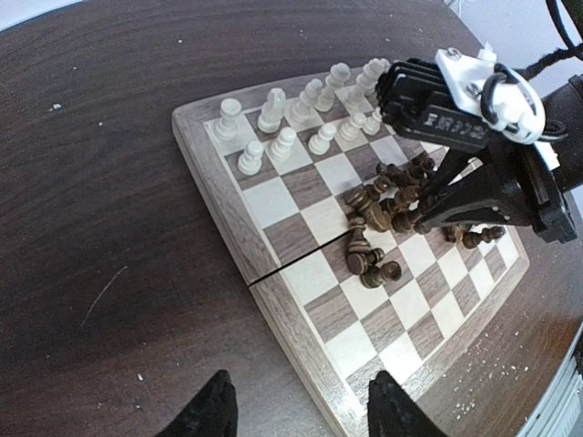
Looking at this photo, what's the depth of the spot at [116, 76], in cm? That's 23 cm.
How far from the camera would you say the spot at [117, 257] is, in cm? The depth is 19 cm.
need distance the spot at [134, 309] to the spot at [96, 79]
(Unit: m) About 0.21 m, straight-line.
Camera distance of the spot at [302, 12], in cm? Close to 33 cm.
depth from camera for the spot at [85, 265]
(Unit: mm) Close to 179 mm.
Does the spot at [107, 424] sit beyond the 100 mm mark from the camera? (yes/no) Yes.
